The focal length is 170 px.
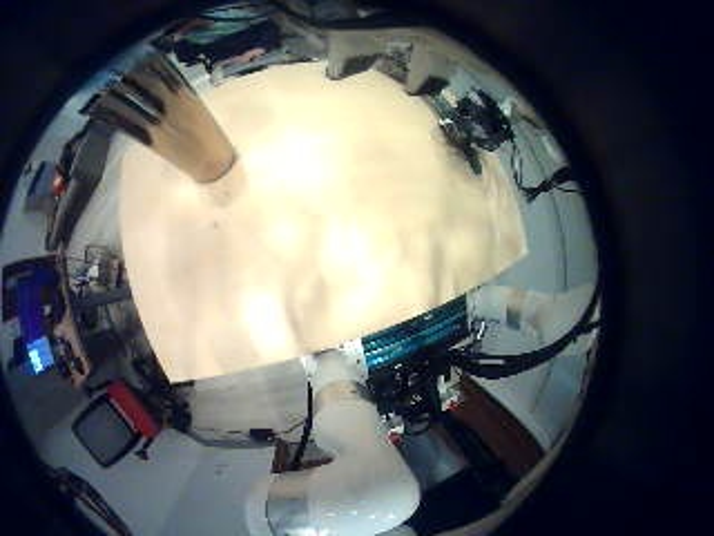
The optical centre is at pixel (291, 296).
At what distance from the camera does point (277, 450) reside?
4.007 ft

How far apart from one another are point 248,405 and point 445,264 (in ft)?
5.36

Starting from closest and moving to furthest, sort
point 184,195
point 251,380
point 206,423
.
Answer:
point 184,195 → point 251,380 → point 206,423

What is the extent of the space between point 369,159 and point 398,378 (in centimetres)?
52.6

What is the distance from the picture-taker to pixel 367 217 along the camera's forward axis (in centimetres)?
26.7

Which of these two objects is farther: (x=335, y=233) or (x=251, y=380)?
(x=251, y=380)

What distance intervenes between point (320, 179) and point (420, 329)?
0.40 meters

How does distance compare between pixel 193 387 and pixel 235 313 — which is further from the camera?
pixel 193 387

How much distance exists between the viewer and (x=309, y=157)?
25.1cm

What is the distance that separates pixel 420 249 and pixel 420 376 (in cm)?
35.8

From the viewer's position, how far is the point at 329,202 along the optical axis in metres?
0.27

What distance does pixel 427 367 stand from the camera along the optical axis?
36.7 centimetres

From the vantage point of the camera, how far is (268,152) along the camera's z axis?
0.829 ft

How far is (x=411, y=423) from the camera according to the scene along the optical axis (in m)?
0.42

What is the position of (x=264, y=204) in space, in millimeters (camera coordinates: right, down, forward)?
(-54, -167, 272)

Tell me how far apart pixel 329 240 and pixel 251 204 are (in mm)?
155

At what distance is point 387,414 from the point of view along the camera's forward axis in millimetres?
427

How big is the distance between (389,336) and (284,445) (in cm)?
172.2

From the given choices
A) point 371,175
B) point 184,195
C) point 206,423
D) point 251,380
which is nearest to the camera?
point 371,175

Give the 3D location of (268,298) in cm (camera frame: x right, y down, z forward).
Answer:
(-4.7, 0.1, 30.2)

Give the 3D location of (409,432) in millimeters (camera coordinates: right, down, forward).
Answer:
(435, 511, 431)

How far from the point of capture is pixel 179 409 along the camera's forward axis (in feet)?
4.41

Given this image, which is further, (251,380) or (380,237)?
(251,380)
